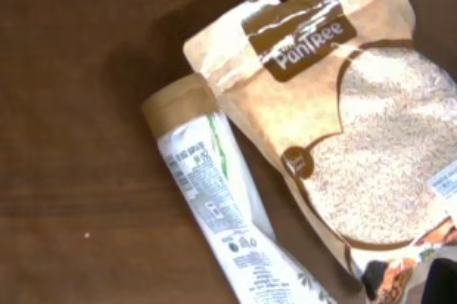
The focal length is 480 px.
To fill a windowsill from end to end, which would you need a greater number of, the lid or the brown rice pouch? The lid
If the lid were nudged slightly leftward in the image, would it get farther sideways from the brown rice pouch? Yes
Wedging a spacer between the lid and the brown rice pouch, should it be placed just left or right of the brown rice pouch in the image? Left
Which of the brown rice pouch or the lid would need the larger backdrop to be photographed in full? The brown rice pouch
